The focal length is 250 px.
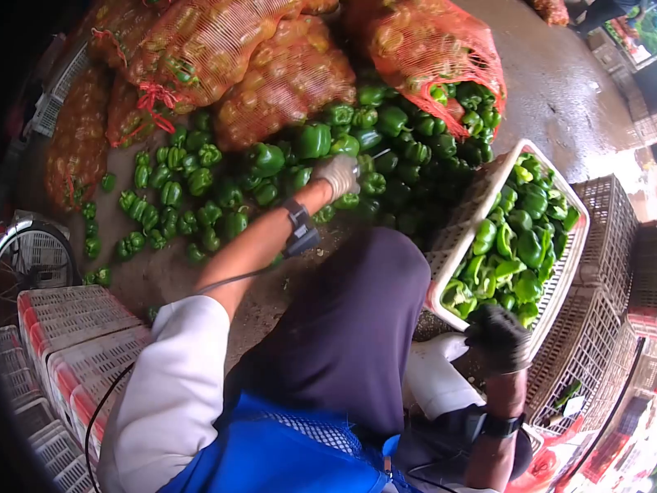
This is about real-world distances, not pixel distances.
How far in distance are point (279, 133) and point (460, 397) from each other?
80.8cm

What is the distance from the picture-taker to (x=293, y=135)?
0.620m

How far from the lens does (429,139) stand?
2.035 ft

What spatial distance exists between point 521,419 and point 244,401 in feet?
1.338

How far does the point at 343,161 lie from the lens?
0.448 metres

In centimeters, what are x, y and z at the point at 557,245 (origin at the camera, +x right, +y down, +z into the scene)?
(61.7, -0.9, 47.7)

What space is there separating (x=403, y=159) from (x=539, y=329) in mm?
600

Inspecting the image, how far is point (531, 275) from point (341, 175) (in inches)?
18.80

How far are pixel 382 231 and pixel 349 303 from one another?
82 mm

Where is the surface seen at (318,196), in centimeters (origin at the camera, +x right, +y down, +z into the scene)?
(-1.8, -8.3, 41.8)

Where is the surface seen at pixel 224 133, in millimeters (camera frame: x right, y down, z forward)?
(-307, -319, 629)

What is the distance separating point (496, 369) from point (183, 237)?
82.9cm

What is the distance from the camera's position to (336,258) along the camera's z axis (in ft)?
0.883

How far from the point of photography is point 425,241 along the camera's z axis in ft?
2.247

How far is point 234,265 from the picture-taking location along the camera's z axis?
1.005ft

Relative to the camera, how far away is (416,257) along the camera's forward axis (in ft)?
0.821

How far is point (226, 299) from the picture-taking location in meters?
0.286

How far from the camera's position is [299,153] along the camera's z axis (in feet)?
2.053
